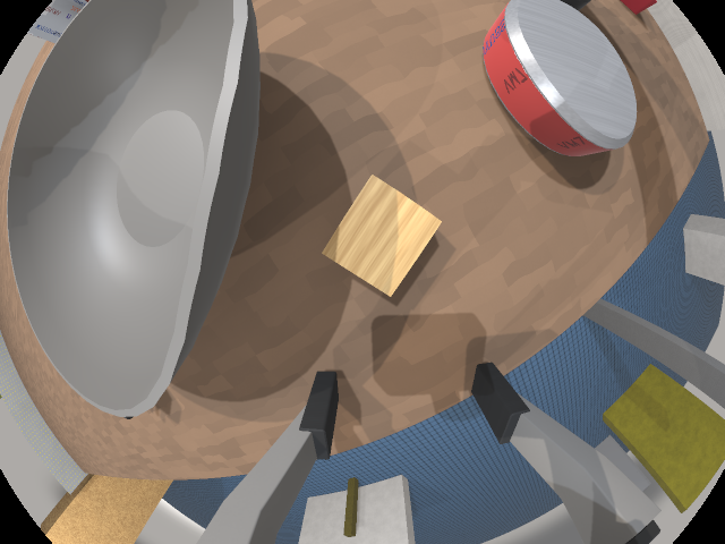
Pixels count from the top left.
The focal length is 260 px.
In order to align with the can, should the arm translate left or right? Format: JSON

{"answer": "right"}

You're trying to reach the bowl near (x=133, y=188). Move left or right? Format: JSON

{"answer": "left"}

Need the vertical delta between the gripper's pointing axis and the bowl in tool coordinates. [centimeters] Format: JSON Use signs: + is down.

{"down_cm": -10.2}

up/down in my cam frame to face the block near (x=381, y=236)
Format: JSON

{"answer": "up"}

Is the gap between the fingertips and point (x=219, y=349) smaller than 20 centimetres? Format: JSON

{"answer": true}

Quick one: gripper-relative move to point (x=457, y=274), all three components? [centimeters] Format: JSON Use signs: + is right and down and forward.

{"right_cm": 2.0, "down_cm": -5.2, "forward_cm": 0.8}

